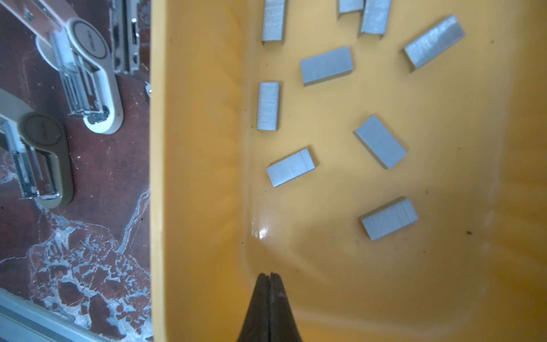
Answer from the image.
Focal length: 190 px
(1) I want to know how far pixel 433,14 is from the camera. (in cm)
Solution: 10.2 cm.
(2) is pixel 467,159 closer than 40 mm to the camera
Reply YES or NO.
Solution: NO.
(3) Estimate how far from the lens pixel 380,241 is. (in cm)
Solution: 11.4 cm.
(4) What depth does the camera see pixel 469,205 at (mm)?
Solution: 104 mm.
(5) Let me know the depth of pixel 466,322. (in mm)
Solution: 107 mm.
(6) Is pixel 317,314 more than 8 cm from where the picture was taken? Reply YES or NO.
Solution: YES.
